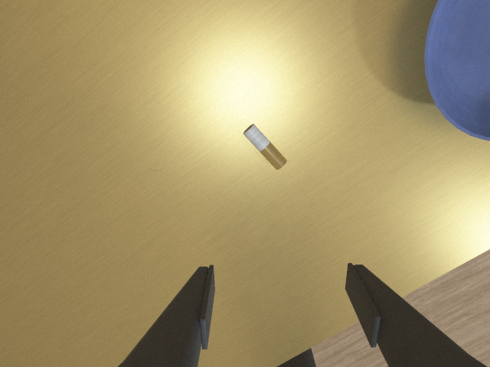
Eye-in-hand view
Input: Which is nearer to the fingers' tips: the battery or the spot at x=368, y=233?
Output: battery
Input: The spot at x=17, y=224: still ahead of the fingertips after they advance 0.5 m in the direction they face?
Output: no
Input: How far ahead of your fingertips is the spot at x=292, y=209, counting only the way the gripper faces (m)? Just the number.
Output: 0.231
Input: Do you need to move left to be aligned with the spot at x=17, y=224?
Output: yes
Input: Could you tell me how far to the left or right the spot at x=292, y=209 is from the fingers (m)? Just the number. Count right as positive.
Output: 0.040
